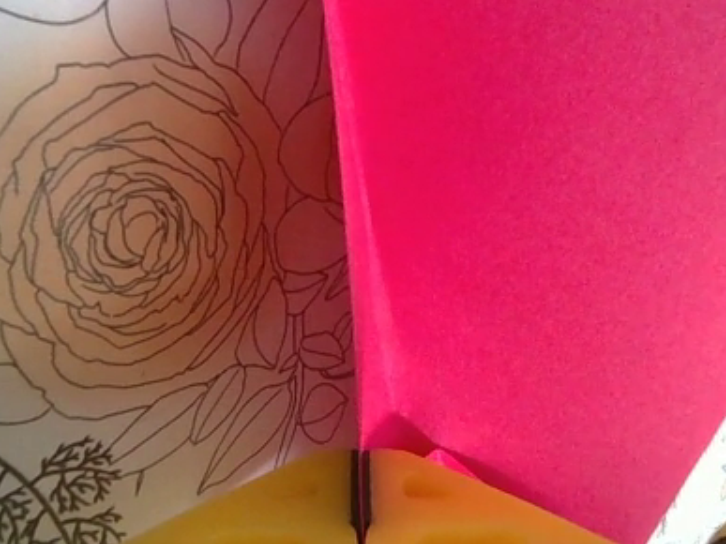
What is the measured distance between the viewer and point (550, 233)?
0.329ft

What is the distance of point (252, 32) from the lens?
8.6 centimetres

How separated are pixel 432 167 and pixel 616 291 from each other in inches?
1.24

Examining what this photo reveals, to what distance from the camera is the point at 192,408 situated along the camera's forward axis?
0.093m

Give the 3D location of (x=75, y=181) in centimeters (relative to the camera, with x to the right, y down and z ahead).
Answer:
(-3.0, -0.9, 7.5)

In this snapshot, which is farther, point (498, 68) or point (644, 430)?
point (644, 430)

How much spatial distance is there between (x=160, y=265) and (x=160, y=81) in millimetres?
21

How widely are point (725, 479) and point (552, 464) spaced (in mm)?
180

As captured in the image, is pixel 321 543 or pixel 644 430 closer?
pixel 321 543

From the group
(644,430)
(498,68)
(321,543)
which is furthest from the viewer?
(644,430)

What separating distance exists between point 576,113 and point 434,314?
35mm

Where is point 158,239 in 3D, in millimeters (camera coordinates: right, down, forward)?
(-24, -4, 84)

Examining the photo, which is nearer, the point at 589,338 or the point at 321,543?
the point at 321,543

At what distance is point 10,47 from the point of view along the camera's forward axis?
67 mm

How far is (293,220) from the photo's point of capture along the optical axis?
0.319 ft

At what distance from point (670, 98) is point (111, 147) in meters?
0.068

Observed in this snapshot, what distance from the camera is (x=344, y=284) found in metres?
0.107

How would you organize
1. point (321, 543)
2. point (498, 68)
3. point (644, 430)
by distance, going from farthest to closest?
point (644, 430)
point (498, 68)
point (321, 543)

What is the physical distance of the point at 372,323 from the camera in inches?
4.21

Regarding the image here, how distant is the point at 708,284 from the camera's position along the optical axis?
0.335 ft

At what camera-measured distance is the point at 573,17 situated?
0.088 m

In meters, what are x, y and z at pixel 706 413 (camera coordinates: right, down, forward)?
(0.051, 0.021, 0.111)
